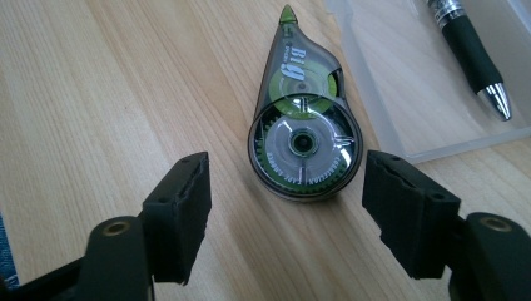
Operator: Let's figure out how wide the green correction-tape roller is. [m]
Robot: 0.043
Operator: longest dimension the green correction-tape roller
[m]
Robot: 0.071
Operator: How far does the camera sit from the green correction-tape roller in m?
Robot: 0.117
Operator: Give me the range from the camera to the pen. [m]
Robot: 0.124
